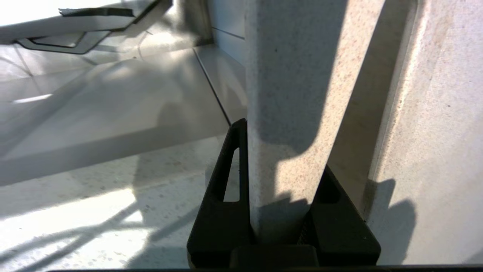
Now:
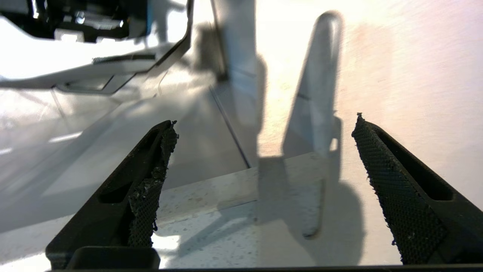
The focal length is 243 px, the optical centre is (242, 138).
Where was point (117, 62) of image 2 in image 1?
[90, 17]
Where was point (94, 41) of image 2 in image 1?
out of view
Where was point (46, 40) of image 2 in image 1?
out of view
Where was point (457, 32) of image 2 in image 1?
out of view
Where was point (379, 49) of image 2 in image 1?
out of view
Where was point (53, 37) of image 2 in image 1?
out of view
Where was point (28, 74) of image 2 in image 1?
out of view
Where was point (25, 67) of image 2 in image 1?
out of view
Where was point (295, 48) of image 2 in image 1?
out of view
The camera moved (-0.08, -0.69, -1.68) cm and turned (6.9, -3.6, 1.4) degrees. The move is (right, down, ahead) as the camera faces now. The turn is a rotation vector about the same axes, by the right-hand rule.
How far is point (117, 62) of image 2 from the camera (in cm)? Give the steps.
In image 1: (90, 17)
Lens distortion: small
With the camera's turn undone = (90, 17) rotated by (-6.9, 3.6, -1.4) degrees = (115, 58)
Parallax in y = 58 − 62 = -4 px, too small to triangulate
Depth ≈ 62.5 cm
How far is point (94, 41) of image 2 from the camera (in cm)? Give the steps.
In image 1: out of view, so can't triangulate
Depth ≈ 61.5 cm
